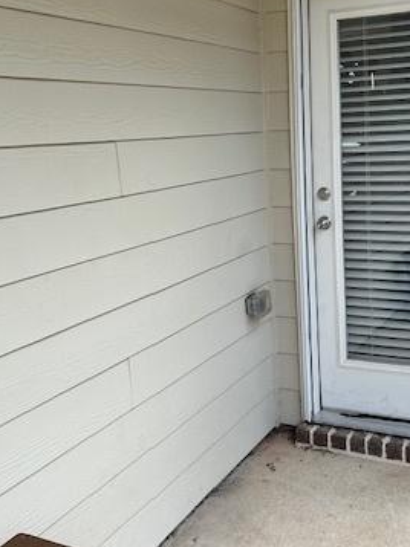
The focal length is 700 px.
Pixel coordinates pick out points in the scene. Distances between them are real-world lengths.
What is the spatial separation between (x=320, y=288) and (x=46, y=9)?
1817mm

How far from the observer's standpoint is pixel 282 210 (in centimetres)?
309

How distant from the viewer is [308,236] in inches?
121

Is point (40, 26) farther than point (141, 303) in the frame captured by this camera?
No

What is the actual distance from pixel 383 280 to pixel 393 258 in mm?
108

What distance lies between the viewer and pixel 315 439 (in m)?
3.12

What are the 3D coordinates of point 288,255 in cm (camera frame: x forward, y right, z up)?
(312, 37, 8)

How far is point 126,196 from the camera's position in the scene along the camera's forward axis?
83.9 inches

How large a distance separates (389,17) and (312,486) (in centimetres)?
190

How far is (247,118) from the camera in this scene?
2.86 meters

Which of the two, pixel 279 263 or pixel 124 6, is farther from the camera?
pixel 279 263

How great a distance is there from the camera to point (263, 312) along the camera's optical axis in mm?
3079

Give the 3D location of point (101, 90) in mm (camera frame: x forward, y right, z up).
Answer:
(1987, -298, 527)

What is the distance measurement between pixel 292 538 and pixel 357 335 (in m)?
0.98

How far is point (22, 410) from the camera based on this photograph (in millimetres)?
1797

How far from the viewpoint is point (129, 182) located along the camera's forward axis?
2.14 m

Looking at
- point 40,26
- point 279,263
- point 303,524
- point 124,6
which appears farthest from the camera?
point 279,263

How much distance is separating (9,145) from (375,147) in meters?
1.74

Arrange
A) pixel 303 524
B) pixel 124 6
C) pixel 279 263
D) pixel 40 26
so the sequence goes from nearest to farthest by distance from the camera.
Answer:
pixel 40 26 < pixel 124 6 < pixel 303 524 < pixel 279 263

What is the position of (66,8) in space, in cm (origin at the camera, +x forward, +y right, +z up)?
(183, -37, 71)

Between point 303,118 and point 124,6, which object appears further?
point 303,118

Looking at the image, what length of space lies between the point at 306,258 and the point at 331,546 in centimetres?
117

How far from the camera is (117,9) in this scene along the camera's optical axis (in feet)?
6.65
